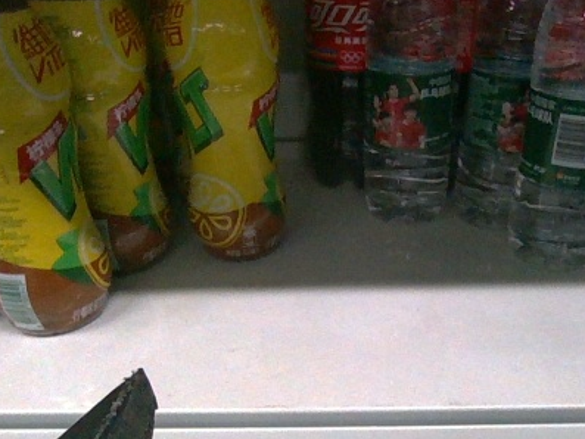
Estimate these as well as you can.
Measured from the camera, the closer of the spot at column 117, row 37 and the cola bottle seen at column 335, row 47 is the spot at column 117, row 37.
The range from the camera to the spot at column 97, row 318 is 354mm.
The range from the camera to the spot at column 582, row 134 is 340mm.
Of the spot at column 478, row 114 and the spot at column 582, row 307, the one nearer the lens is the spot at column 582, row 307.
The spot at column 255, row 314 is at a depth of 354mm.
